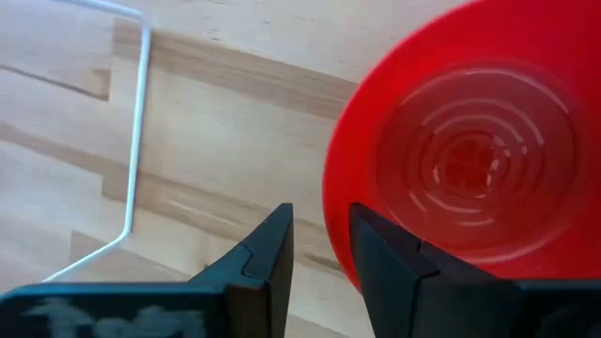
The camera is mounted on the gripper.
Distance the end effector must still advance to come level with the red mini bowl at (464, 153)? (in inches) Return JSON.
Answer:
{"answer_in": 1.0}
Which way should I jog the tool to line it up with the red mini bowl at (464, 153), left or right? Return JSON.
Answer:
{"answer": "right"}
